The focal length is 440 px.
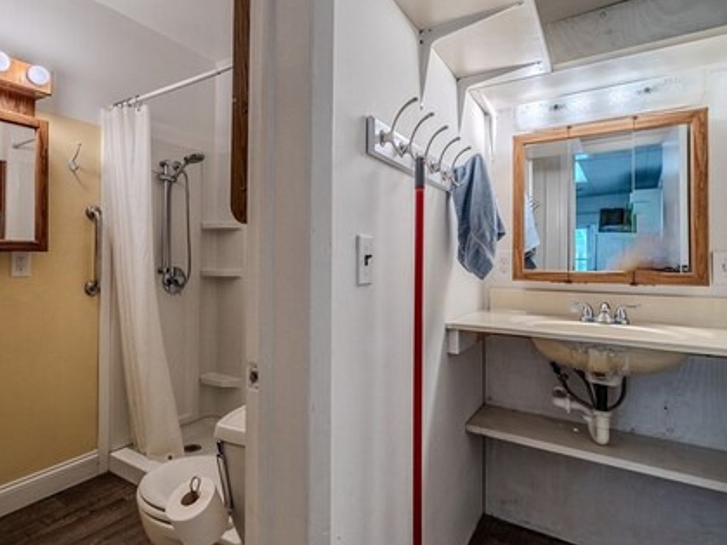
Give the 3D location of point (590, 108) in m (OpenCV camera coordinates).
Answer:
(0.99, -0.73, 2.04)

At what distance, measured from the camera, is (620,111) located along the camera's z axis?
199cm

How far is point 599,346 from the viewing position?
1.66 m

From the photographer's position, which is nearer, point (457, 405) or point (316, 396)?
point (316, 396)

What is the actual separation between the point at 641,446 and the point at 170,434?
2158mm

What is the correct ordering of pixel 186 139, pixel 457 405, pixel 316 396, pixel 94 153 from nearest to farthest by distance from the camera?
pixel 316 396 → pixel 457 405 → pixel 94 153 → pixel 186 139

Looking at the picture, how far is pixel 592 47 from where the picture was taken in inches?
80.1

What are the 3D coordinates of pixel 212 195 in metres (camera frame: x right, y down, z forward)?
(-1.04, -0.53, 2.87)

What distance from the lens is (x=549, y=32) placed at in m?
2.11

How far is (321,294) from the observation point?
0.98 m

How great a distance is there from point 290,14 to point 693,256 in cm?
181

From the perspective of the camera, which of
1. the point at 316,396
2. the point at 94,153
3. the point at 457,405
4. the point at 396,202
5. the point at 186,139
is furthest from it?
the point at 186,139

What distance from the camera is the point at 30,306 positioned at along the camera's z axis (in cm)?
198

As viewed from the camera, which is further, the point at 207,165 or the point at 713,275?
the point at 207,165

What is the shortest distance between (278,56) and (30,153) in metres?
1.67

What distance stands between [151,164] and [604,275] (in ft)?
7.85

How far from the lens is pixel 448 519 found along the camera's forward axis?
175 cm

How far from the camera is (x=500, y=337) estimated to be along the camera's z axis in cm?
221

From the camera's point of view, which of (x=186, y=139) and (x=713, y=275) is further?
(x=186, y=139)

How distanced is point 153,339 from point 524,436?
1.83 metres

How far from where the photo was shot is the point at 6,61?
1.75 meters

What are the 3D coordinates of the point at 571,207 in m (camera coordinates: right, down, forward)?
(0.91, -0.30, 2.08)

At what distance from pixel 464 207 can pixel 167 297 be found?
1899 millimetres
